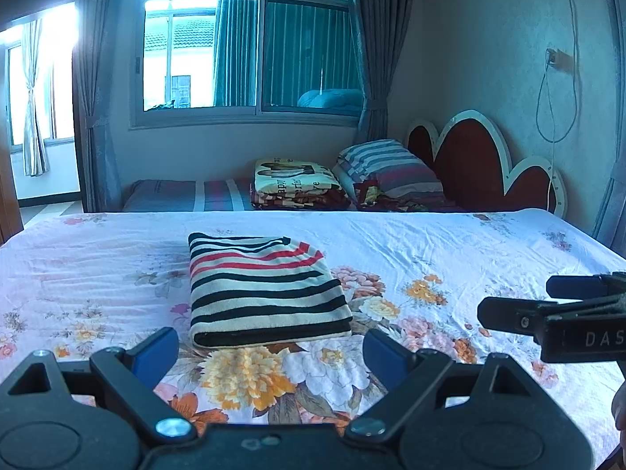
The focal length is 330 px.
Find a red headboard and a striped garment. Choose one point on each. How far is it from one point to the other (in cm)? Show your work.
Red headboard: pixel (470, 158), depth ≈ 166.4 cm
Striped garment: pixel (256, 290), depth ≈ 45.9 cm
Gap in the image plane ≈ 137.8 cm
Depth gap = 166.4 - 45.9 = 120.5 cm
Distance = √(gap in the image plane² + depth gap²) = √(137.8² + 120.5²) = 183.1 cm
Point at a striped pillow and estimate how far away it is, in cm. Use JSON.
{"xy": [384, 162], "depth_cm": 179.9}
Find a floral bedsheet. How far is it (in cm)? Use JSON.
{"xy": [76, 286], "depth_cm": 53.0}
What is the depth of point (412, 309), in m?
0.52
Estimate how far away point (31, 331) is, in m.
0.41
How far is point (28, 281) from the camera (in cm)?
51.9
